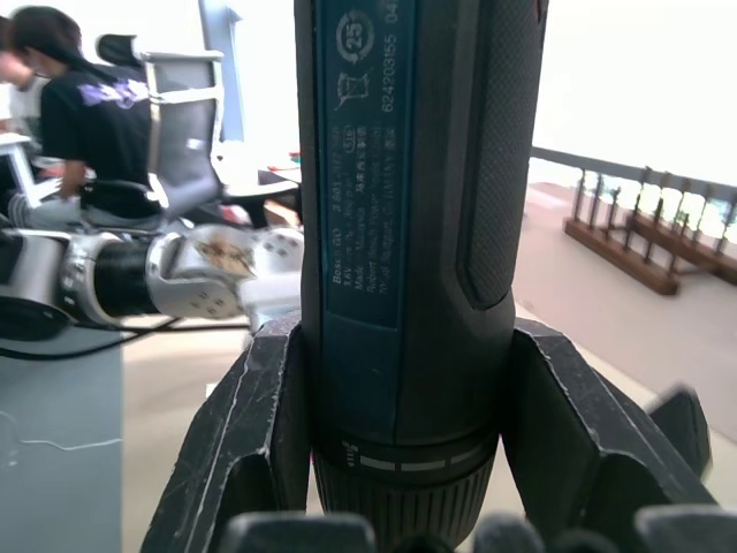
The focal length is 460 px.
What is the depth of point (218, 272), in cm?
32.9
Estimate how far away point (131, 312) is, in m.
0.33
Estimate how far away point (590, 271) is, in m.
0.56
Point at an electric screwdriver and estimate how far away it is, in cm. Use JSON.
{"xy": [418, 91], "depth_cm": 5.8}
